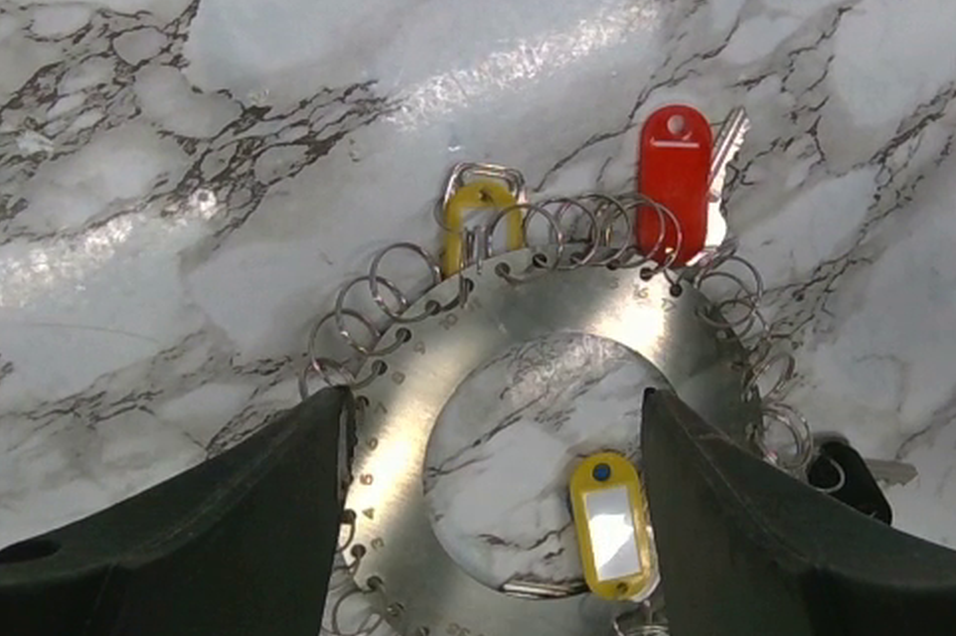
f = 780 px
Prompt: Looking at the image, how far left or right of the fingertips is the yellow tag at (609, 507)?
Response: It's 32 mm to the right.

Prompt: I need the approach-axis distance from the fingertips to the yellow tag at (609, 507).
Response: About 27 mm along the axis.

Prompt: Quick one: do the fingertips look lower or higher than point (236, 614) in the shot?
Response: In the shot, the fingertips appear higher than point (236, 614).

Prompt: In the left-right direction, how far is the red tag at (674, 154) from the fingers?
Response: 51 mm to the right, approximately.

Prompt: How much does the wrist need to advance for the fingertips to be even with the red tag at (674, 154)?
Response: 108 mm from the fingertips.

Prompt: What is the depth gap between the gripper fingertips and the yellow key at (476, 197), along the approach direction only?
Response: I'd say 87 mm.

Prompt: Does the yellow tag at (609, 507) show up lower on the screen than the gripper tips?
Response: Yes.

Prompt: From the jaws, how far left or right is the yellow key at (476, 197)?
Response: Around 9 mm to the left.

